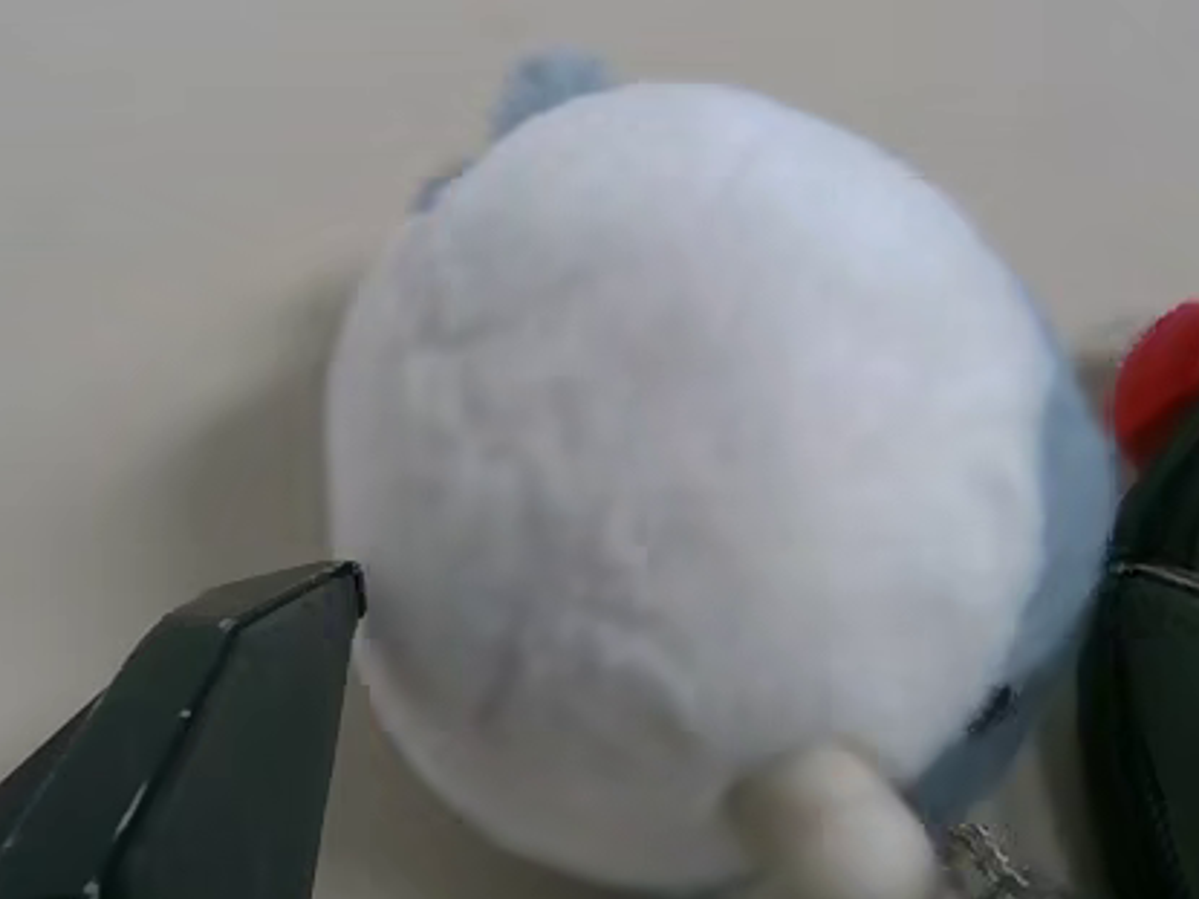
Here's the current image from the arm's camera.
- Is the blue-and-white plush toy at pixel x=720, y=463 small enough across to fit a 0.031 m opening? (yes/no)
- no
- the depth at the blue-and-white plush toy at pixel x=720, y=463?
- around 89 mm
